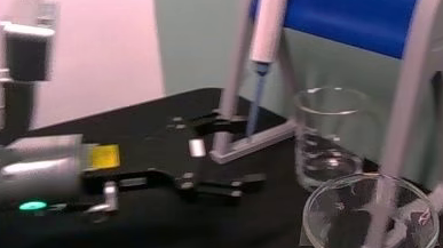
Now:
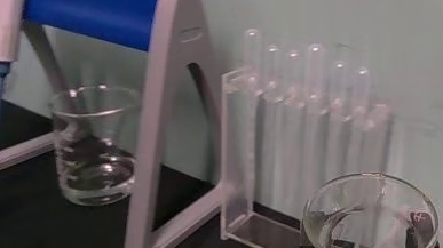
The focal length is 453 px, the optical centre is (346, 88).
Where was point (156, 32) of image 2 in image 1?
[412, 40]
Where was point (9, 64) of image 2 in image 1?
[268, 65]
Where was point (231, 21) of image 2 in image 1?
out of view
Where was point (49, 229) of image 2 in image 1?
[295, 211]
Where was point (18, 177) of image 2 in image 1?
[262, 162]
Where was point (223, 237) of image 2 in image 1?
out of view
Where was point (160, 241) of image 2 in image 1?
[394, 237]
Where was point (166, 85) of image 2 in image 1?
[417, 91]
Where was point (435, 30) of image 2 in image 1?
out of view
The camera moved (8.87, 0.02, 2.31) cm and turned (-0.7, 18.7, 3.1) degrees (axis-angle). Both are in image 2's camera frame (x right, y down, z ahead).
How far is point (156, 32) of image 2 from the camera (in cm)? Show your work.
Same point in image 1: (412, 40)
Lens distortion: small
With the camera's turn undone = (412, 40) rotated by (0.7, -18.7, -3.1) degrees = (260, 35)
Shift in x = 260 − 156 = 104 px
Pixels from centre = 260 − 346 = -86 px
Depth = (focal length × move right − pixels from centre × move ahead) / shift = (453 × 8.87 − (-86) × 2.31) / 104 = (4018.11 − (-198.66)) / 104 = 4216.77 / 104 = 40.5 cm
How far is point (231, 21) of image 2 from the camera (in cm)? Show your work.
Same point in image 1: out of view, so can't triangulate
Estimated depth ≈ 49.4 cm
